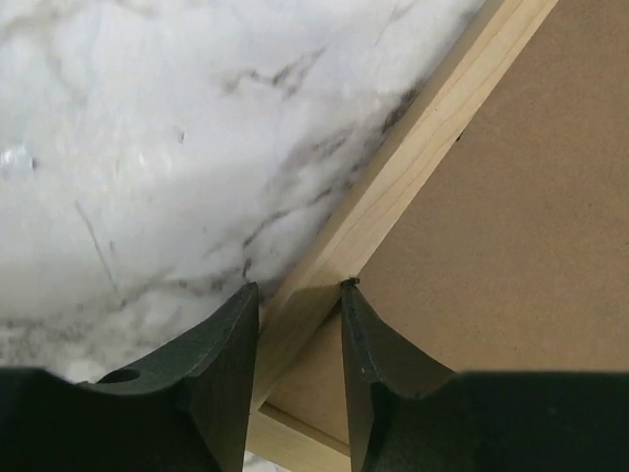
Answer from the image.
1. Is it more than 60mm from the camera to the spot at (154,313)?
Yes.
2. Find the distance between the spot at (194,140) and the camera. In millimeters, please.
~137mm.
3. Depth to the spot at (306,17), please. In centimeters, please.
~13.4cm.
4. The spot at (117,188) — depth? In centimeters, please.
~13.6cm.
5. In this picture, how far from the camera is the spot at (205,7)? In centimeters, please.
~12.8cm.
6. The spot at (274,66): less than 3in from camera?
No.
